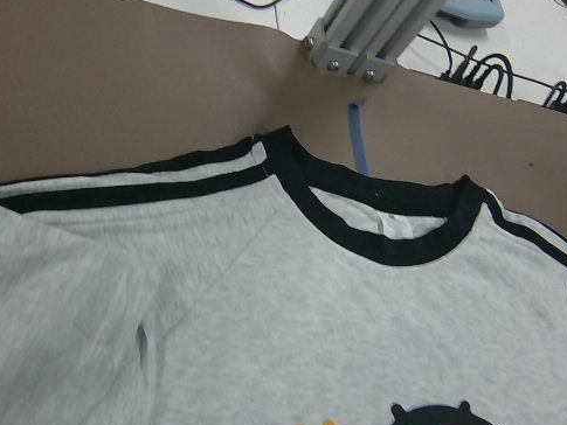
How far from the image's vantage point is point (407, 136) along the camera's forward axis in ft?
1.431

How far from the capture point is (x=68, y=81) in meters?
0.327

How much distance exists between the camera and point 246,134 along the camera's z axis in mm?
365

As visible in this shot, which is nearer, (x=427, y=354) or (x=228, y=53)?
(x=427, y=354)

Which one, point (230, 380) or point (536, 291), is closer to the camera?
point (230, 380)

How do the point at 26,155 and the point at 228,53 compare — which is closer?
the point at 26,155

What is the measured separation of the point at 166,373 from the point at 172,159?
5.11 inches

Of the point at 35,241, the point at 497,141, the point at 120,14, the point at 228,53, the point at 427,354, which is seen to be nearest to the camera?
the point at 35,241

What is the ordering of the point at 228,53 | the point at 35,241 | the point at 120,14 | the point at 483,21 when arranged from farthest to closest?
the point at 483,21
the point at 228,53
the point at 120,14
the point at 35,241

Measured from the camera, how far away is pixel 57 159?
11.78 inches

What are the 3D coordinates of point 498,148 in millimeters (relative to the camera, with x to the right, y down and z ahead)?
(188, -56, 481)

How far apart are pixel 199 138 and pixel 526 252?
263mm

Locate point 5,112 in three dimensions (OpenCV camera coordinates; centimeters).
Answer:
(-15.4, -5.5, 29.9)

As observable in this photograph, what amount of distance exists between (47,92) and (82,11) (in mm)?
76

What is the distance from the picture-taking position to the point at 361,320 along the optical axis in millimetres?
328

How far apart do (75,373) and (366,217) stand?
0.682 feet

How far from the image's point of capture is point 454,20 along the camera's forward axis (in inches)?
30.46

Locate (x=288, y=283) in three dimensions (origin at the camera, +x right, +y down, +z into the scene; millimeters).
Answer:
(3, 42, 319)

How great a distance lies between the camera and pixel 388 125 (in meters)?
0.433

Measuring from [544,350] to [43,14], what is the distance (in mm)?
402

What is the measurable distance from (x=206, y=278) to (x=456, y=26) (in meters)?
0.625

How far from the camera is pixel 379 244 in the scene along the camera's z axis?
0.361 m

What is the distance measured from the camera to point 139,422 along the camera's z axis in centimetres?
24.8
